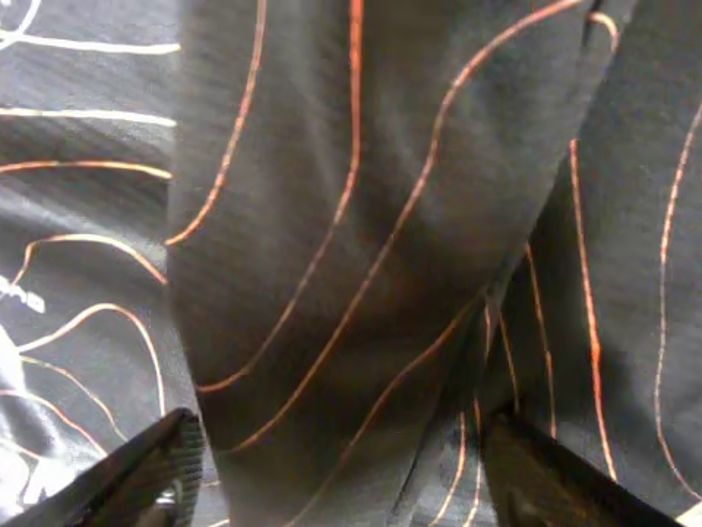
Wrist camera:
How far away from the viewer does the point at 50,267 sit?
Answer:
The photo places the point at 50,267 at a depth of 11.1 cm.
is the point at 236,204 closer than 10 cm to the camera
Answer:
Yes
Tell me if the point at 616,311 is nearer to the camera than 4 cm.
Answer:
No
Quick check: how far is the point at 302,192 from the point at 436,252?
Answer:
The Euclidean distance from the point at 302,192 to the point at 436,252 measures 2.2 cm.
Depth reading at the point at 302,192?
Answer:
Seen from the camera, the point at 302,192 lies at a depth of 7.0 cm.
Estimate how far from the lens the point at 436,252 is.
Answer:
The photo places the point at 436,252 at a depth of 7.1 cm.
